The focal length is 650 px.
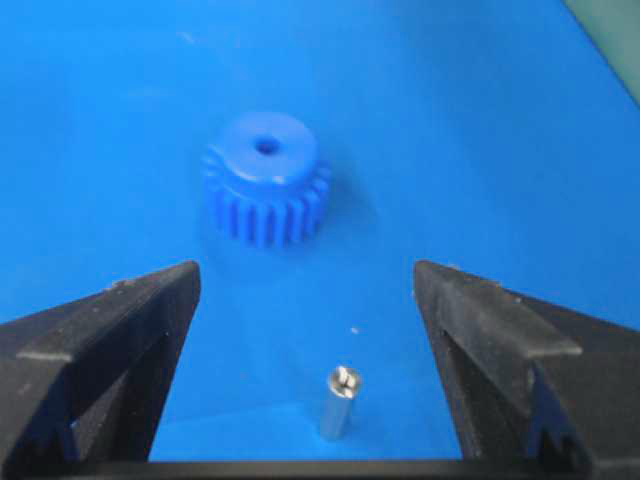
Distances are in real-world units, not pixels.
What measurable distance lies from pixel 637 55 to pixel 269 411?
0.358 m

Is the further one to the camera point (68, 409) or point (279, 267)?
point (279, 267)

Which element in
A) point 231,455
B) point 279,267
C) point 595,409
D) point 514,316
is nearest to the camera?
point 595,409

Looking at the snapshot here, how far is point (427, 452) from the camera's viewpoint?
268 millimetres

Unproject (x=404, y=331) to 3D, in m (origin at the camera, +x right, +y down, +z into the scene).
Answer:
(0.041, 0.038, 0.303)

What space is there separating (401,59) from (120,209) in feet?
0.727

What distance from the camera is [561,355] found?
0.281 feet

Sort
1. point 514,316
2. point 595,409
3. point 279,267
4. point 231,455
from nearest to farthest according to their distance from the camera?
point 595,409 → point 514,316 → point 231,455 → point 279,267

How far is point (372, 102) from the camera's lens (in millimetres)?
413

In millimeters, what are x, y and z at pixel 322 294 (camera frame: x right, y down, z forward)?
(3, 22, 314)

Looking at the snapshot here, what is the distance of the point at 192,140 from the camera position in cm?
37.8

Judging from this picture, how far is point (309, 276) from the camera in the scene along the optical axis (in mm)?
320

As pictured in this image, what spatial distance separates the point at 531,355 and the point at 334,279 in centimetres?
23.4

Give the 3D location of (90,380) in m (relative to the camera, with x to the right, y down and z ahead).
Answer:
(-0.032, 0.019, 0.092)

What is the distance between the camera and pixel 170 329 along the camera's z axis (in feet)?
0.438

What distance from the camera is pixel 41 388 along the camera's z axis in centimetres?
7.8

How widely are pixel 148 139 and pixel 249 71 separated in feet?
0.293

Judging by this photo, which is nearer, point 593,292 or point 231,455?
point 231,455

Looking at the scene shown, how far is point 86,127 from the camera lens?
1.240ft

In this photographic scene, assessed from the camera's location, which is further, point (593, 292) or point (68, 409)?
point (593, 292)

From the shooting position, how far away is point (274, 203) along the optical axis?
1.027ft

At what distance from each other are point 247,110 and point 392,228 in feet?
0.405

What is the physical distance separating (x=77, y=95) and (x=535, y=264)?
0.285 meters
